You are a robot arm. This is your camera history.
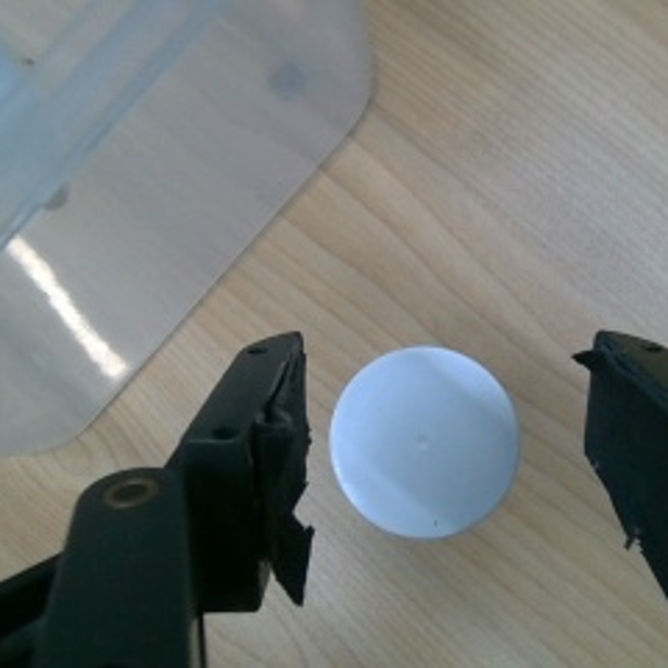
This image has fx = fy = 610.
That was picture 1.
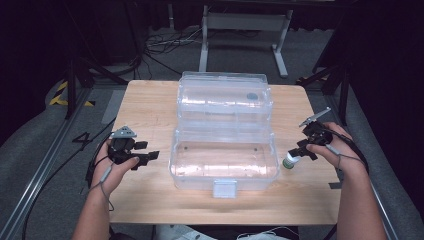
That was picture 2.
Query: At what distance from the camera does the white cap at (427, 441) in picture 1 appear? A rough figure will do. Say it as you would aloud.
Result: Twelve centimetres
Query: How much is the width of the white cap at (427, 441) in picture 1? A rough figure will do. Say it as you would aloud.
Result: Four centimetres
